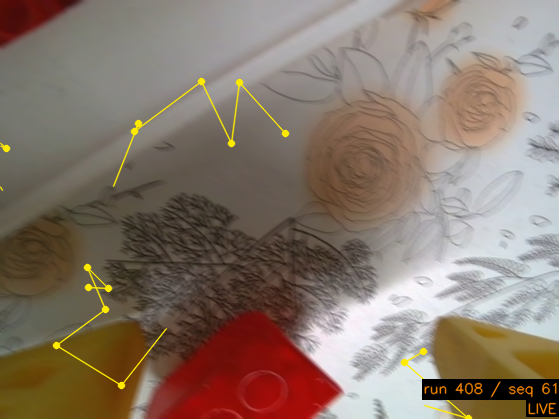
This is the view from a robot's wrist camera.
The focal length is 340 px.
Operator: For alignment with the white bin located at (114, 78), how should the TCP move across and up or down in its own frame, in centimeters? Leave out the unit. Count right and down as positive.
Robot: (-3.0, -6.7)
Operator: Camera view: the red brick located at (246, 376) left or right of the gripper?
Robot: left
